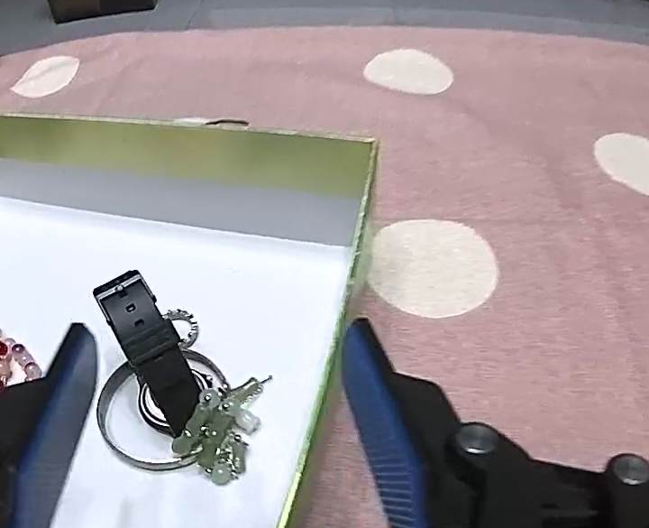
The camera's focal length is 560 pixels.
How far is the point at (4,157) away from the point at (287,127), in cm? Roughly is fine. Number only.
19
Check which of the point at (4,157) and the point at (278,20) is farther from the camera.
point at (278,20)
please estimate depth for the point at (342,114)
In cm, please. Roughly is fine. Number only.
39
